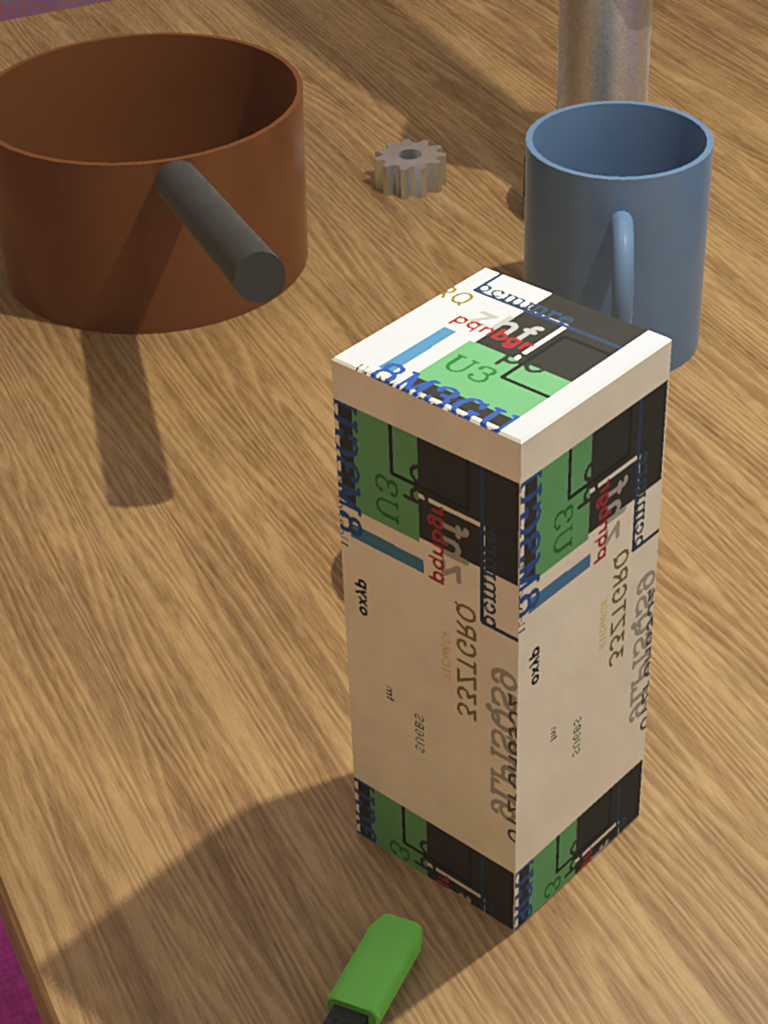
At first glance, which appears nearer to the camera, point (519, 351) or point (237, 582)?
point (519, 351)

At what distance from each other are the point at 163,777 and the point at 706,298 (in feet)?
1.401

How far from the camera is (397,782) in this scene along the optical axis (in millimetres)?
637

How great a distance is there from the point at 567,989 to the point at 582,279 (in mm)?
381

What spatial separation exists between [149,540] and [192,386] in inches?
4.97

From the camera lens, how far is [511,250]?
1025 millimetres

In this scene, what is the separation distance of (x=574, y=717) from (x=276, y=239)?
1.434 feet

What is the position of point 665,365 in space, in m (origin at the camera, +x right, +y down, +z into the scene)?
(0.084, -0.044, 0.563)

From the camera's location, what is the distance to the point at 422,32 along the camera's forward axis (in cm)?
128.5

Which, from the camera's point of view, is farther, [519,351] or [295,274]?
[295,274]

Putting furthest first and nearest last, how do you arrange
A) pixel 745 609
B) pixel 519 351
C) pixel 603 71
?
pixel 603 71
pixel 745 609
pixel 519 351

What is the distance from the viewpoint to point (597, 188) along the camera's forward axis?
0.855 meters

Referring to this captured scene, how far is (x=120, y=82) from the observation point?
1054 mm

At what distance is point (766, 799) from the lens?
678 mm

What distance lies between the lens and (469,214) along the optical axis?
106.1 cm

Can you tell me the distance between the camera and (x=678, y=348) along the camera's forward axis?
91.4 cm

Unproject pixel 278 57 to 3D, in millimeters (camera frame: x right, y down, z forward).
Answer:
(-56, -243, 1009)
